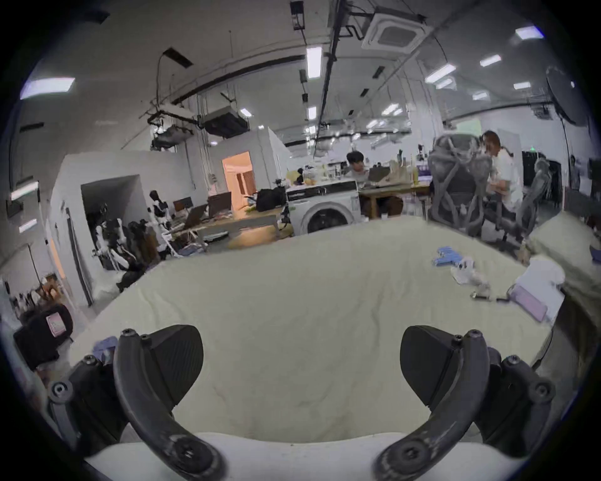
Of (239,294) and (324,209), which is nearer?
(239,294)

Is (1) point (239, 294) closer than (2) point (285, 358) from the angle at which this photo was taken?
No

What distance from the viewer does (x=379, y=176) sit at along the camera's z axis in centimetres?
157.2

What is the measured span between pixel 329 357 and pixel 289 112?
361.80 inches

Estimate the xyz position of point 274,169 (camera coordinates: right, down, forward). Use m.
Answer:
(-0.919, -2.548, 6.011)

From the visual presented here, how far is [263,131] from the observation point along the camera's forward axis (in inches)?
218.06

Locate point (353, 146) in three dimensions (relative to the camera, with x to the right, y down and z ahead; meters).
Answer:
(2.645, -4.643, 7.762)

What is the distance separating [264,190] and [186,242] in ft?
10.353

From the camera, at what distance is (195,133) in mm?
4813

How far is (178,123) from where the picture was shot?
388.5 centimetres

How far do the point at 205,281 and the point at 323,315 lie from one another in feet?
1.999

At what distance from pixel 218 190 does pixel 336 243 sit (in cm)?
635.7

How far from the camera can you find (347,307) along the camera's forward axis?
0.443 metres

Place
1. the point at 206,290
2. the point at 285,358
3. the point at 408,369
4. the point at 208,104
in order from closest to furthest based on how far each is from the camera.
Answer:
the point at 408,369, the point at 285,358, the point at 206,290, the point at 208,104

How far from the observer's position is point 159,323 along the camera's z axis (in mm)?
474

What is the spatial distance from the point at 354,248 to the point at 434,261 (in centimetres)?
36.4

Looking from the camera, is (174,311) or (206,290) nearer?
(174,311)

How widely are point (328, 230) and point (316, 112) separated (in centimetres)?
730.1

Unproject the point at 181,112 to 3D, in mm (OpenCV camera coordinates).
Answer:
(-2951, -3163, 2982)

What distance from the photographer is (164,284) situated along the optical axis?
0.785 meters

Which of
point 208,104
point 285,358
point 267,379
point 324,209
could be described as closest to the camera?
point 267,379

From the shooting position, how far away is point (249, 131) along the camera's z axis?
17.938 feet

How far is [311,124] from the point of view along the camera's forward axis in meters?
7.343
